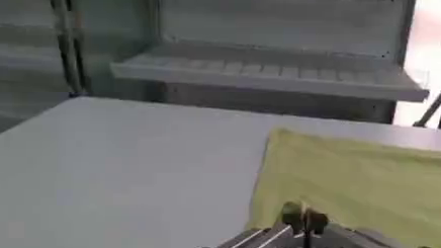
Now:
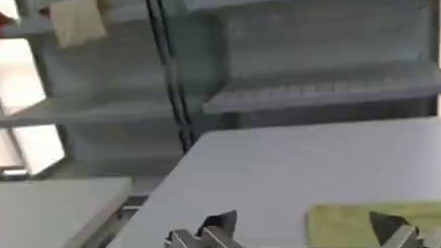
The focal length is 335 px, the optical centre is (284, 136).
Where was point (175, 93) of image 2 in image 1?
[69, 43]
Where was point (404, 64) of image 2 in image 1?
[365, 60]
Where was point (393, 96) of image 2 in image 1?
[349, 94]
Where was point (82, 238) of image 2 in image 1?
out of view
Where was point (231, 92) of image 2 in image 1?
[155, 57]
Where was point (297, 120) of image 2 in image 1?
[235, 105]
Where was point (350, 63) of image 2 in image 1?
[306, 48]
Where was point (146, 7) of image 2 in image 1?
out of view
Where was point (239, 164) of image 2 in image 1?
[94, 155]
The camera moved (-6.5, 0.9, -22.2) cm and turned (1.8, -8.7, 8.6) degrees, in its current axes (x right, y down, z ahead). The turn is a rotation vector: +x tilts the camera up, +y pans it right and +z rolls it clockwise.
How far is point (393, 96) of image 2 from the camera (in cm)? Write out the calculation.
In image 1: (349, 94)
Lens distortion: small
Corrected for the turn = (349, 94) rotated by (-1.8, 8.7, -8.6) degrees = (397, 90)
Disparity in y = 90 - 96 = -6 px, too small to triangulate
Depth by eye: about 112.7 cm
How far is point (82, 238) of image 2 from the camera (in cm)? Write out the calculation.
In image 1: out of view, so can't triangulate
Depth by eye: about 48.1 cm
